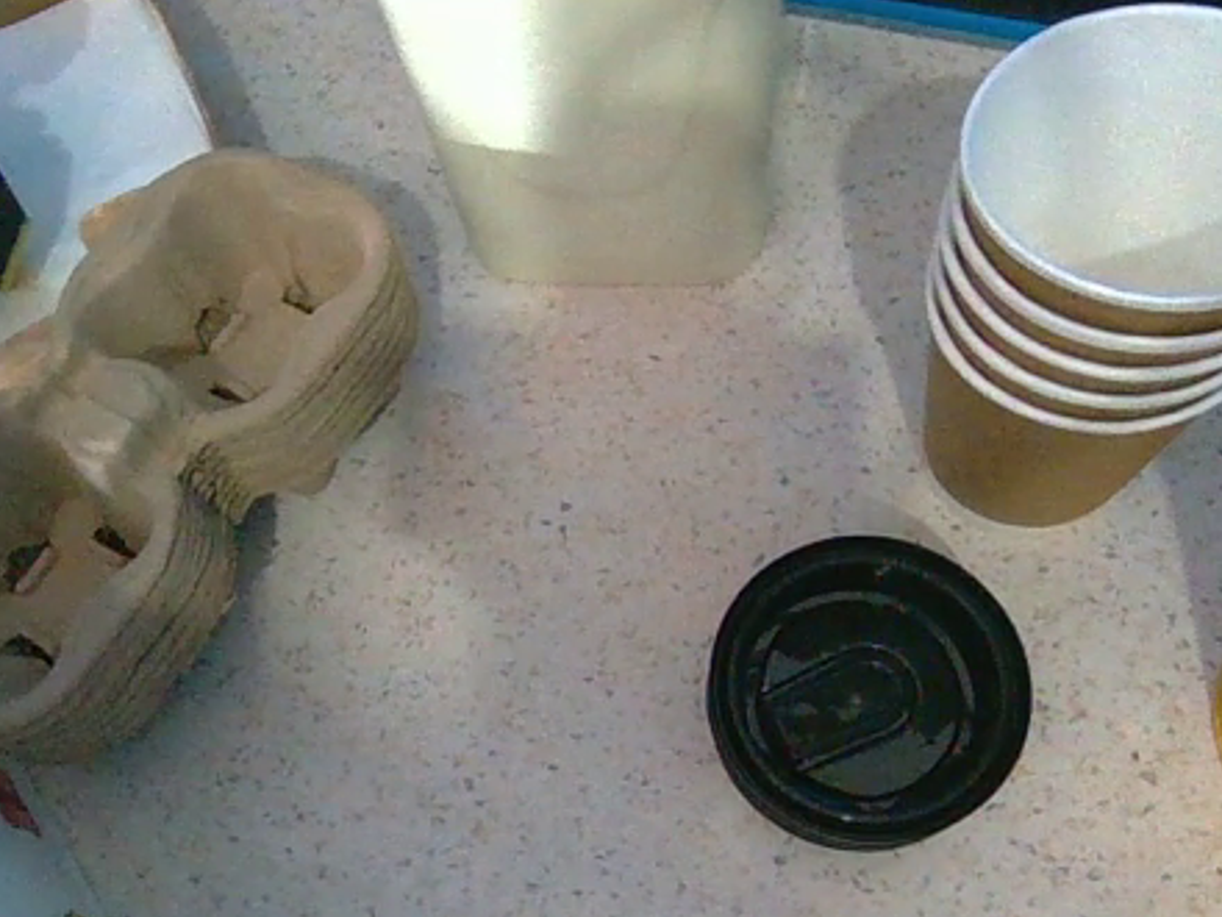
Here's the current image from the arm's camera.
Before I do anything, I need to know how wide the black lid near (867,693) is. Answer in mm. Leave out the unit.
89
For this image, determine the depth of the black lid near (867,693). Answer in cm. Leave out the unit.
32.5
